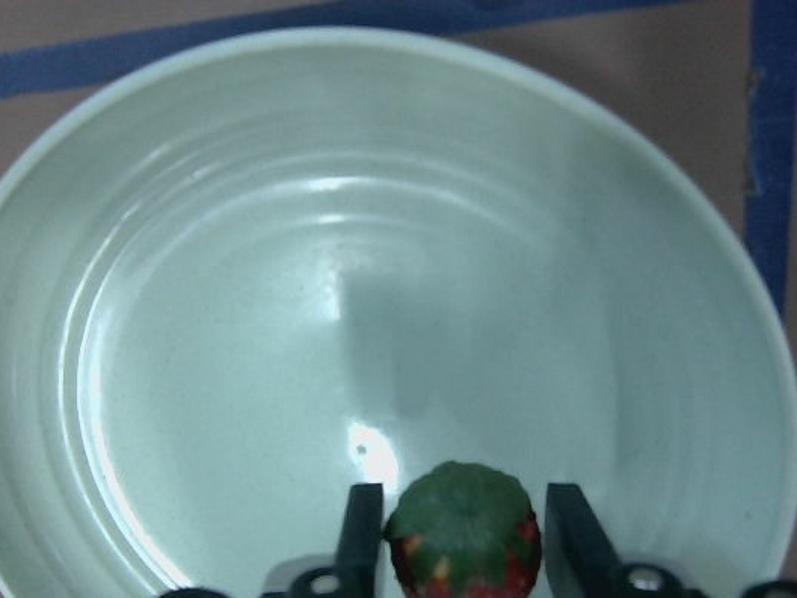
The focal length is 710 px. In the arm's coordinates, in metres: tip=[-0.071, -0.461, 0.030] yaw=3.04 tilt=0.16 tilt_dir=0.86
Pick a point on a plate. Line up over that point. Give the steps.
Plate: pixel (305, 263)
Where the gripper would land: (467, 531)
Error right in the image: about -0.038 m
Error up in the image: about 0.056 m
Image right, in the arm's axes = (cos(yaw), sin(yaw)) = (cos(3.04), sin(3.04)) = (-0.995, 0.101)
Image up, in the arm's axes = (-sin(yaw), cos(yaw)) = (-0.101, -0.995)
Move = error right * image right + error up * image up = -0.038 * (-0.995, 0.101) + 0.056 * (-0.101, -0.995) = (0.032, -0.060) m
Target = tip + move = (-0.071, -0.461) + (0.032, -0.060) = (-0.039, -0.521) m
Distance to move = sqrt(0.032^2 + (-0.060)^2) = 0.068 m
Lined up before moving (within 0.02 m)? 0.068 >= 0.02, so no
